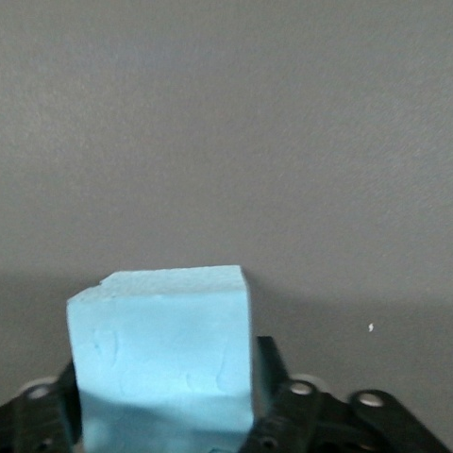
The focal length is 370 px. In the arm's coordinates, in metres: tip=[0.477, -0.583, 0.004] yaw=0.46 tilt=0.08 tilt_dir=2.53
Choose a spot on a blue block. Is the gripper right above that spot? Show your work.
Blue block: pixel (162, 354)
Spot straight below the gripper: (181, 368)
Offset right in the image ~ -0.001 m
Offset up in the image ~ 0.022 m
Image right, in the arm's axes = (cos(yaw), sin(yaw)) = (cos(0.46), sin(0.46)) = (0.896, 0.444)
Image up, in the arm's axes = (-sin(yaw), cos(yaw)) = (-0.444, 0.896)
Move = offset right * image right + offset up * image up = -0.001 * (0.896, 0.444) + 0.022 * (-0.444, 0.896) = (-0.011, 0.019) m
Target = tip + move = (0.477, -0.583) + (-0.011, 0.019) = (0.466, -0.564) m
Distance to move = sqrt((-0.011)**2 + 0.019**2) = 0.022 m
Lined up (within 0.02 m)? 0.022 >= 0.02, so no
